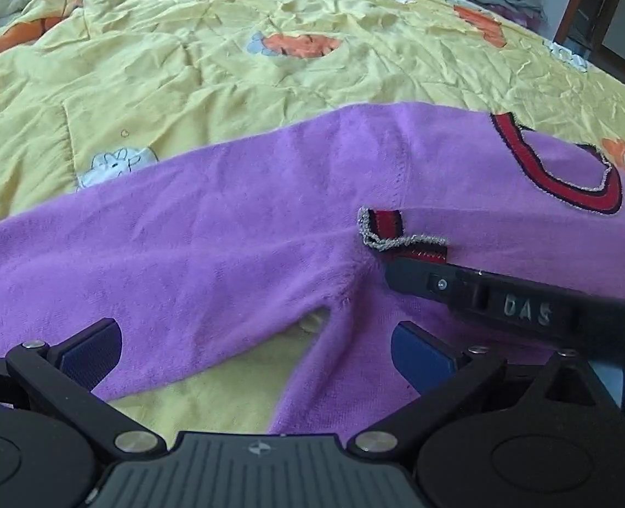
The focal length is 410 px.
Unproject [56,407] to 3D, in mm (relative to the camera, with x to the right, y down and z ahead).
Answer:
(-48, 31, 63)

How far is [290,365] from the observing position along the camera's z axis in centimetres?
18.9

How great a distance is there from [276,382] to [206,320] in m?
0.044

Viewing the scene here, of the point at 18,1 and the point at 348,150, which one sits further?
the point at 18,1

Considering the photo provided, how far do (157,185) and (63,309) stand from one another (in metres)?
0.095

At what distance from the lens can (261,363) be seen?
7.36 inches

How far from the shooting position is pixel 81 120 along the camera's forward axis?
0.843 ft

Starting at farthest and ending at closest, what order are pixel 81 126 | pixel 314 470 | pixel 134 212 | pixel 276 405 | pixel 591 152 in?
pixel 591 152, pixel 81 126, pixel 134 212, pixel 276 405, pixel 314 470

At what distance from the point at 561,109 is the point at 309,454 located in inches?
20.60

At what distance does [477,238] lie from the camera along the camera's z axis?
24.8cm

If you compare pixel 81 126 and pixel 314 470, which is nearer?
pixel 314 470

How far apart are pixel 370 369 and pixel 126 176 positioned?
0.181 meters

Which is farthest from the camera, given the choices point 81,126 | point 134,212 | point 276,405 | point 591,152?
point 591,152

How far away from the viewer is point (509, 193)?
0.932 ft

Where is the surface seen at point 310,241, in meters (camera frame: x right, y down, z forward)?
(-0.001, -0.007, 0.210)

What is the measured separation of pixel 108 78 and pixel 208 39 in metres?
0.108

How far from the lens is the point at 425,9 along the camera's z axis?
1.717ft

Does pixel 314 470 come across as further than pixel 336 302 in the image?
No

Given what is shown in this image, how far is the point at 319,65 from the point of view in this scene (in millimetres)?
348

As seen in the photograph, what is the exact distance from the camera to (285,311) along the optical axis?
18.2 cm

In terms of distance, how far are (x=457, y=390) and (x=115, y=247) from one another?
18.6 centimetres

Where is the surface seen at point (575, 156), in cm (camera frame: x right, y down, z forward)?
(25.9, -8.8, 32.9)

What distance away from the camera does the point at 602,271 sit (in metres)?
0.258
